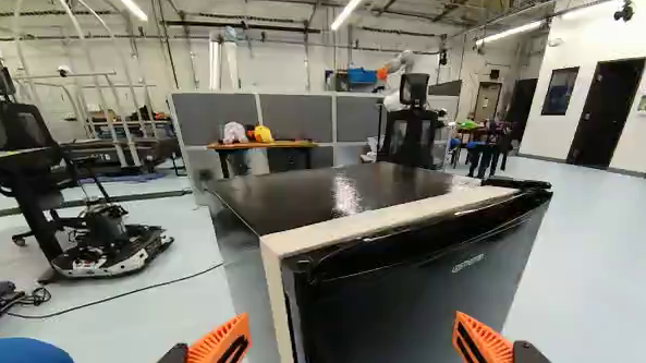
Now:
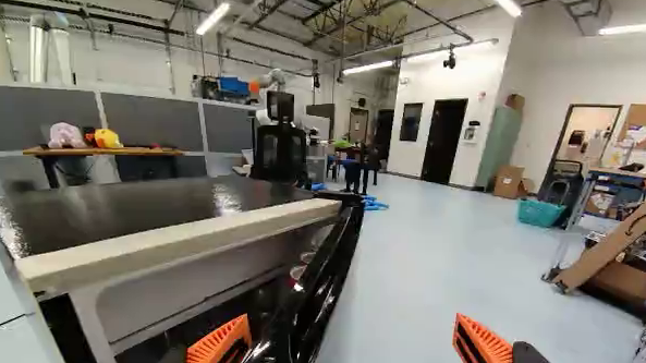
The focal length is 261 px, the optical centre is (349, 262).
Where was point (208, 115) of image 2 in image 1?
[339, 106]
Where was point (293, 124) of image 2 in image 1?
[426, 107]
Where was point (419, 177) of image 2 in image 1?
[566, 159]
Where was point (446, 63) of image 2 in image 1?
[618, 15]
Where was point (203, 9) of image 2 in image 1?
[337, 3]
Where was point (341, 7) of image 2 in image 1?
out of view
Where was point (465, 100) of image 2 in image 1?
[644, 59]
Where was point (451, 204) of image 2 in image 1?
[613, 195]
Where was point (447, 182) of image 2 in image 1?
[606, 166]
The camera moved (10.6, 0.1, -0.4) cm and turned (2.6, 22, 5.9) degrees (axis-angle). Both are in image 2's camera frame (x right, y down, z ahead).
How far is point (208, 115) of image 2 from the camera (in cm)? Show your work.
Same point in image 1: (339, 106)
Lens distortion: small
With the camera's turn undone = (339, 106) rotated by (-2.6, -22, -5.9) degrees = (216, 114)
Shift in x = 216 - 208 = 8 px, too small to triangulate
Estimated depth ≈ 278.7 cm
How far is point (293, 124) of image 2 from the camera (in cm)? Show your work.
Same point in image 1: (426, 107)
Lens distortion: small
With the camera's turn undone = (426, 107) rotated by (-2.6, -22, -5.9) degrees = (308, 125)
Shift in x = 308 - 293 = 15 px
Pixels from centre = 308 - 349 = -41 px
Depth = (focal length * move right - pixels from centre * move ahead) / shift = (261 * 10.6 - (-41) * (-0.4)) / 15 = (2766.6 - 16.4) / 15 = 2750.2 / 15 = 183.3 cm
